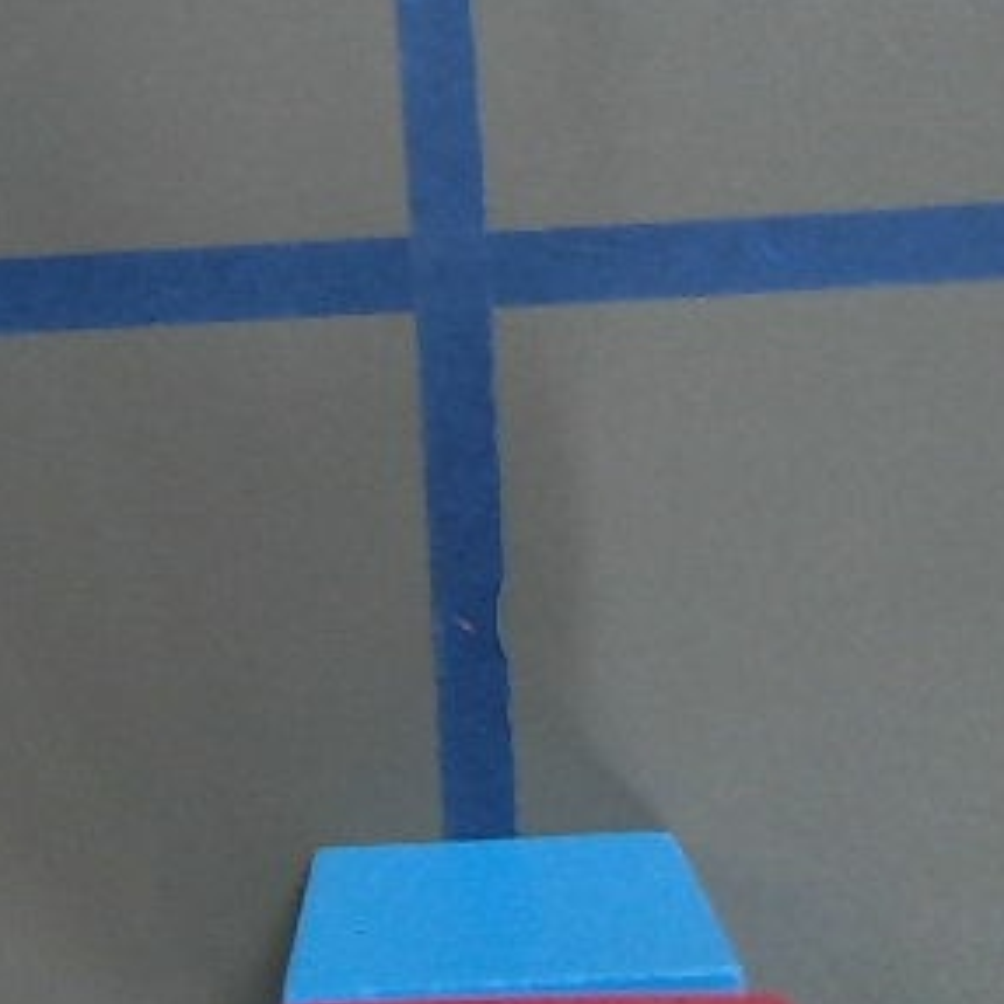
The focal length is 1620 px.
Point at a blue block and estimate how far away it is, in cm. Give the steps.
Pixel: (606, 897)
Endpoints: (303, 924), (712, 911)
Size in pixels = √((712 − 303)² + (924 − 911)²) = 409 px
Actual size ≈ 4.8 cm
Depth = focal length × actual size / size in pixels = 1620 × 4.8 / 409 = 19.0 cm
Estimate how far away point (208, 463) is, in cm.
21.9
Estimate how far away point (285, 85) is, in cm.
21.6
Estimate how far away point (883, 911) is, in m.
0.222
